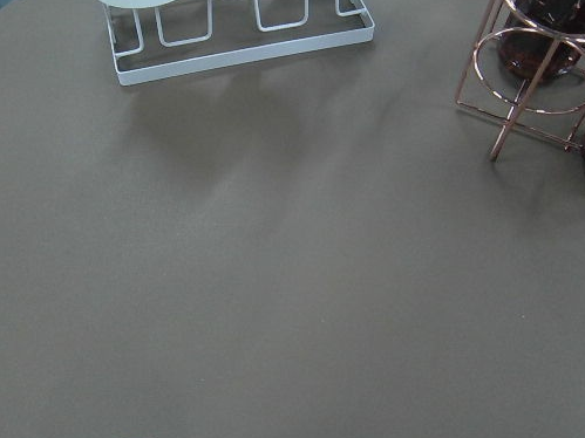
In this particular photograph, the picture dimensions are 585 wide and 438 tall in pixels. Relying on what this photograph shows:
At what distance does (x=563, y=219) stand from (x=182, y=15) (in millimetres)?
363

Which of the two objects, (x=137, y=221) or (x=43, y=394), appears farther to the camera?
(x=137, y=221)

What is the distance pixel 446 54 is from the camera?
0.483 meters

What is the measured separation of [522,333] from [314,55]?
0.920 ft

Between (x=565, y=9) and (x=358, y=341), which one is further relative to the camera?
(x=565, y=9)

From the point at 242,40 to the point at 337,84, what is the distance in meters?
0.097

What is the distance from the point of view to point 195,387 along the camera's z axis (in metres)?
0.318

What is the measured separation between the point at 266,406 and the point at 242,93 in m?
0.256

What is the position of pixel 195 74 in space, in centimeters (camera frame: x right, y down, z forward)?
(-8.3, -12.4, 46.4)

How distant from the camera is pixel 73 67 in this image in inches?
18.30

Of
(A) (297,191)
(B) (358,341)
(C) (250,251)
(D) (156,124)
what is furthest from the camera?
(D) (156,124)

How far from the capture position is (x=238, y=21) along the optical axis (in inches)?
19.67

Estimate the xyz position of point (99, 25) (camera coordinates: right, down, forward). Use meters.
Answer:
(-0.178, -0.179, 0.495)

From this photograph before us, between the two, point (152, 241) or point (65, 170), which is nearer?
point (152, 241)

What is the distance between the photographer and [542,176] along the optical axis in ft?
1.351

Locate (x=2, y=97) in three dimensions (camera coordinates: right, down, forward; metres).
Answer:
(-0.242, -0.101, 0.443)

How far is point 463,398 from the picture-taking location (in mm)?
320

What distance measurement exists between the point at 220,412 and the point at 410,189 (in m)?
0.205

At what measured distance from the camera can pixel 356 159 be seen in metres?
0.416

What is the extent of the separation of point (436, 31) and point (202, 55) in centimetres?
21.2

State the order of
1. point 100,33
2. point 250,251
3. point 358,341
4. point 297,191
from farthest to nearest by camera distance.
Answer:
point 100,33, point 297,191, point 250,251, point 358,341

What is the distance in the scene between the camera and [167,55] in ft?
1.533

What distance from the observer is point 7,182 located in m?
0.396
